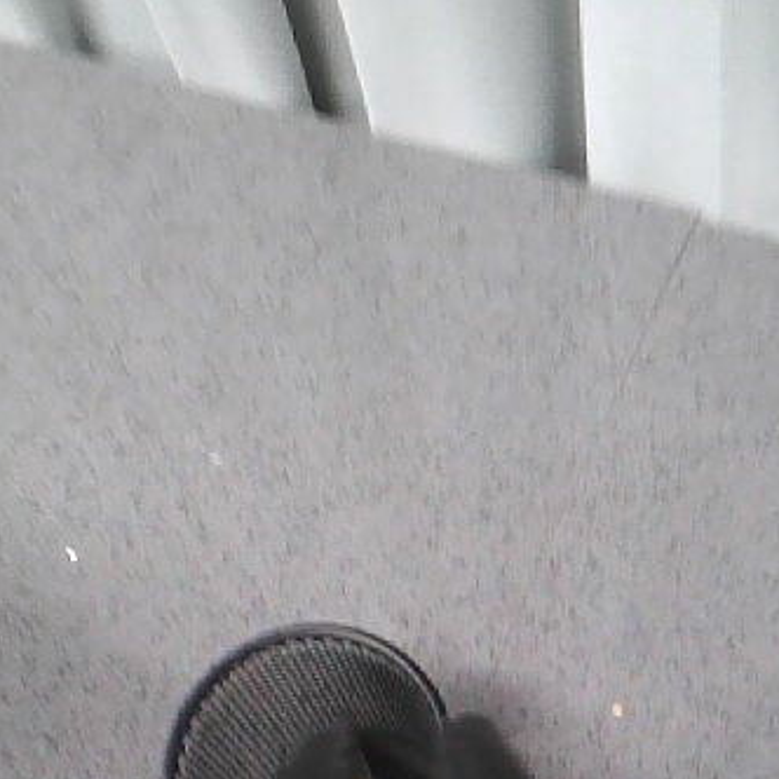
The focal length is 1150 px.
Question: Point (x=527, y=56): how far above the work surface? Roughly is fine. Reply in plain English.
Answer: It's 50 millimetres up.

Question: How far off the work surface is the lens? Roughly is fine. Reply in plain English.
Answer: It's 425 millimetres up.

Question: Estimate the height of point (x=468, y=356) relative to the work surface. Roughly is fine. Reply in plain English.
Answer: It's 0 millimetres up.

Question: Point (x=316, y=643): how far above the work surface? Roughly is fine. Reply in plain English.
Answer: It's 93 millimetres up.

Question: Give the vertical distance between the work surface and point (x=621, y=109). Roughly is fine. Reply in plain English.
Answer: Its height is 40 millimetres.

